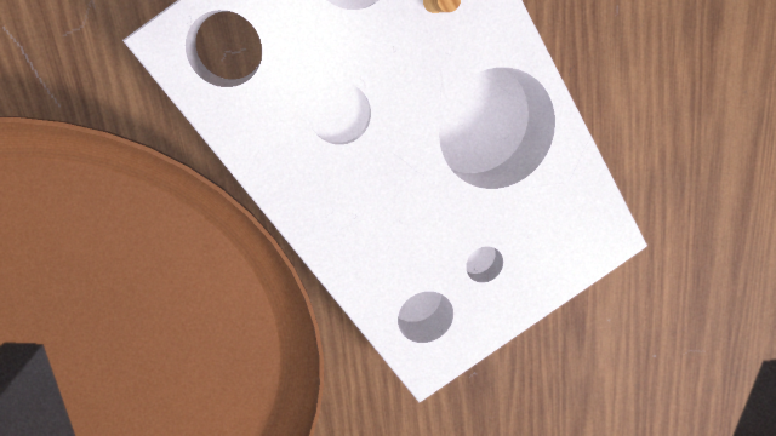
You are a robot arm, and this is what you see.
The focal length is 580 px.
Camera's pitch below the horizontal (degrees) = 68
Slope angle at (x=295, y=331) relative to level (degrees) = 28
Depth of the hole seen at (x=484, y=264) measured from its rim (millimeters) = 8
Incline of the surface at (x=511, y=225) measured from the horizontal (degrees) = 0
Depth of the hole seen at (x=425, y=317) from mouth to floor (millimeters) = 15
